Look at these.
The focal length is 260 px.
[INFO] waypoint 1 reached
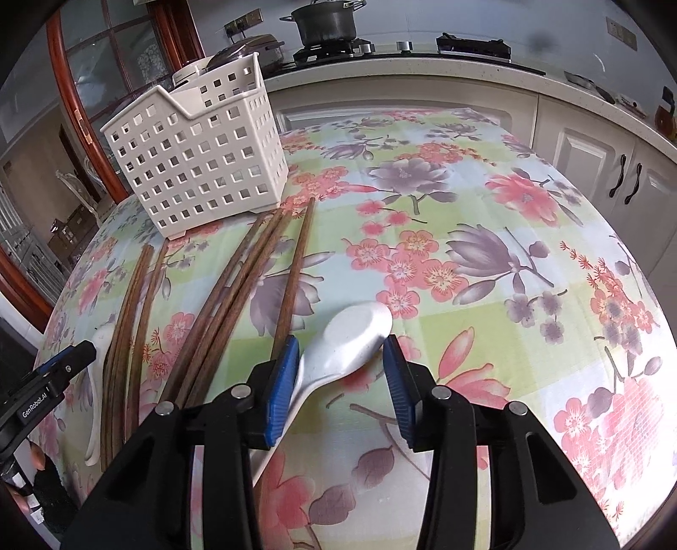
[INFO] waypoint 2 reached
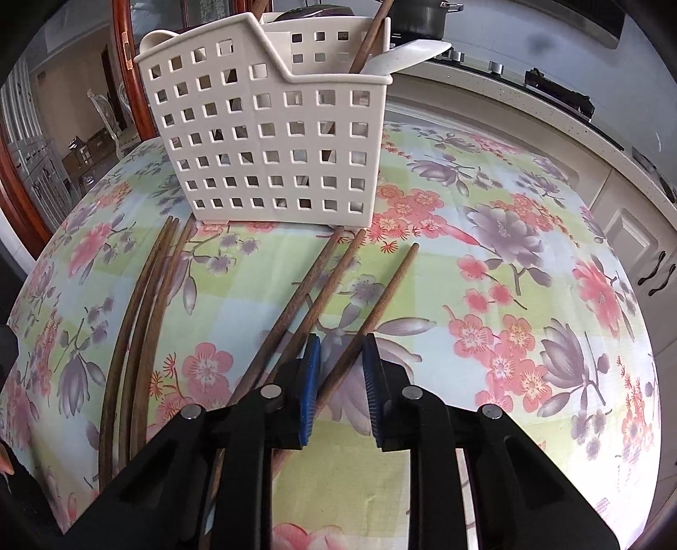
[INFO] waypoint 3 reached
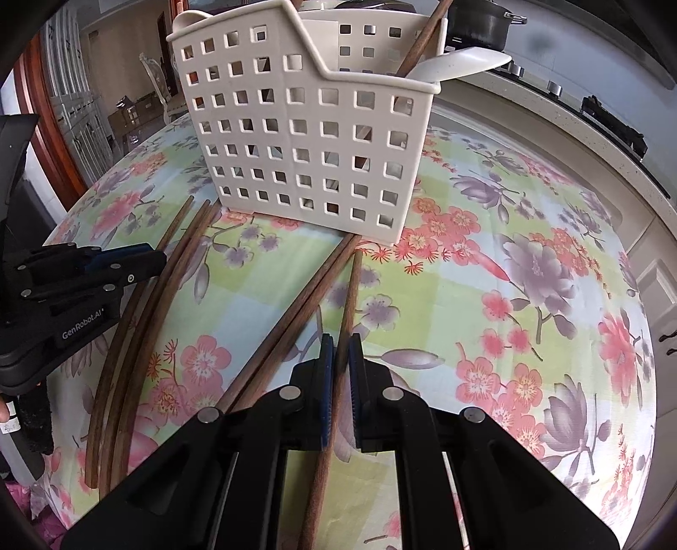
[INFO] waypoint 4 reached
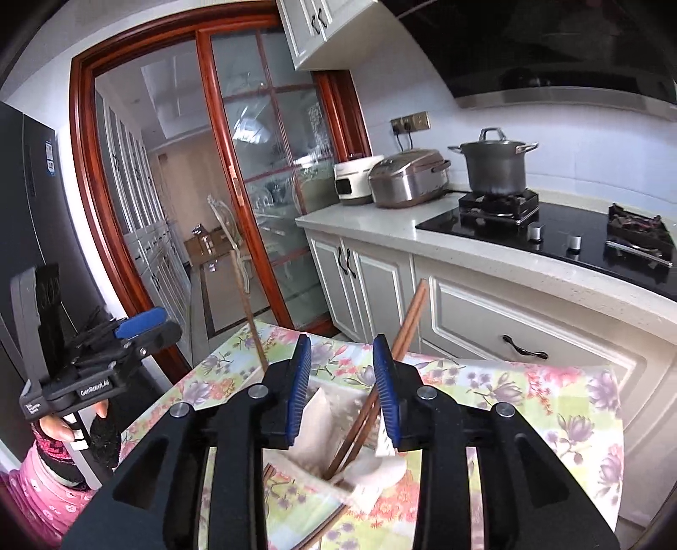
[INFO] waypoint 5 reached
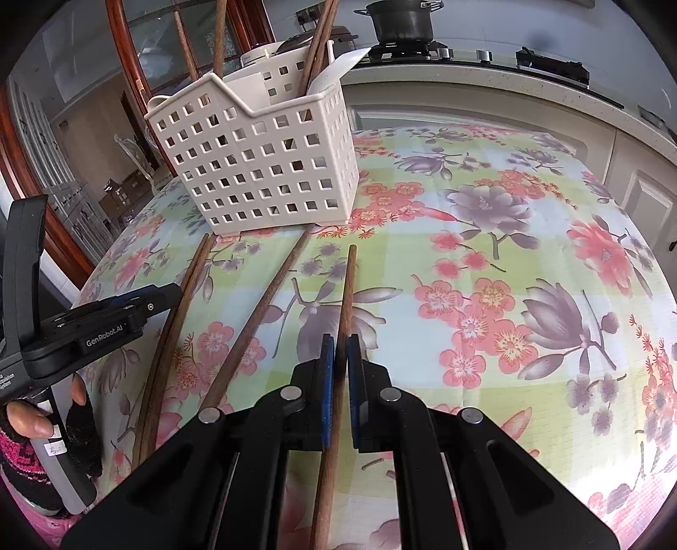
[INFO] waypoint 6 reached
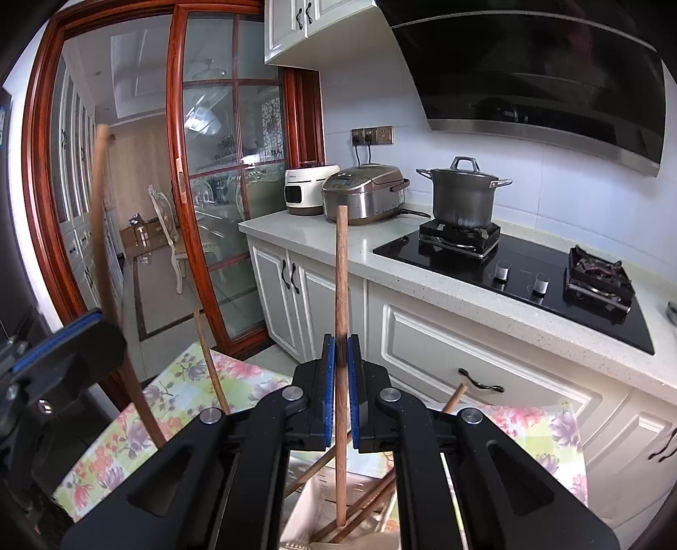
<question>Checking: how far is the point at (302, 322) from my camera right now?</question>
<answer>109.4 cm</answer>
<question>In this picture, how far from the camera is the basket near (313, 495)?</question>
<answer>17.5 cm</answer>
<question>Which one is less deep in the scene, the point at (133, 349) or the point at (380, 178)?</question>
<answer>the point at (380, 178)</answer>
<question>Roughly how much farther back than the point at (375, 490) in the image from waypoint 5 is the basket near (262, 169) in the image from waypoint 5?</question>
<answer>9.1 cm</answer>
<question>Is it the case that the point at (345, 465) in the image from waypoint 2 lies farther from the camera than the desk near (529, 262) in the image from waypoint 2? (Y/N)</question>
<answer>N</answer>
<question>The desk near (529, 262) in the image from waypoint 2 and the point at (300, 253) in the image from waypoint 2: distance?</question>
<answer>17.9 cm</answer>
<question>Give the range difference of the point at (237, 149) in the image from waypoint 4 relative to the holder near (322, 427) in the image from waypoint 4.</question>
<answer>97.1 cm</answer>
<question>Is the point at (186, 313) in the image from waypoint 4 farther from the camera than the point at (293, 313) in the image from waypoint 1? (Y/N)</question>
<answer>Y</answer>
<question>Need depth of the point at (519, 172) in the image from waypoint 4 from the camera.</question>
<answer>55.6 cm</answer>
